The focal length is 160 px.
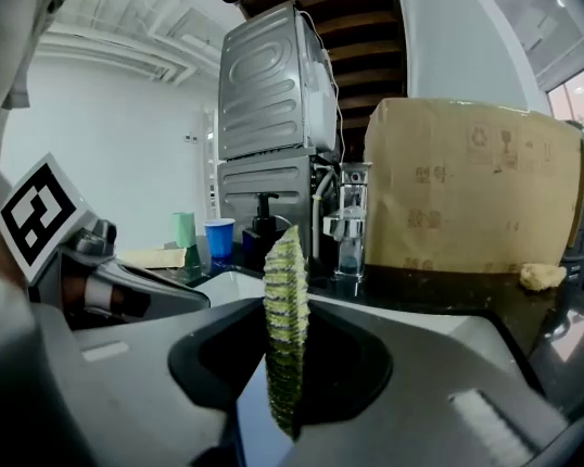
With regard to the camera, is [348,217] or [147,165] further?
[147,165]

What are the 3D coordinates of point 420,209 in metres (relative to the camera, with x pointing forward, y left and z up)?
(0.237, -0.218, 0.037)

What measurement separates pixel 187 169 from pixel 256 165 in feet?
6.037

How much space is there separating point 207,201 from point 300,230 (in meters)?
2.061

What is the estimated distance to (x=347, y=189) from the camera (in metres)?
0.232

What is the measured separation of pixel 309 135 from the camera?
0.555 metres

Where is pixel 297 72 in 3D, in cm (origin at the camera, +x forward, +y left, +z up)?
(46.3, -3.0, 62.0)

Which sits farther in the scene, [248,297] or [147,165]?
[147,165]

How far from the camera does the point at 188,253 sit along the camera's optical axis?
0.353m

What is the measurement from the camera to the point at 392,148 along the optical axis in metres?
0.224

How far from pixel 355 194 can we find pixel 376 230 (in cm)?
10.7

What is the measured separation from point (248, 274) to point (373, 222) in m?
0.257

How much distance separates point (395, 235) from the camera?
27.1 centimetres

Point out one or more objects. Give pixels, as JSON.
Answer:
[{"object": "thin upright strip", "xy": [287, 326]}, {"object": "cardboard box", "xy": [466, 189]}]

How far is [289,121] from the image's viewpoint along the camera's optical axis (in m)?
0.535

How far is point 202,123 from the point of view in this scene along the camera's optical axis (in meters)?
1.895

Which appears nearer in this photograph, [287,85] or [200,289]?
[200,289]

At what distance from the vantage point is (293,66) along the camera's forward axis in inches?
18.15
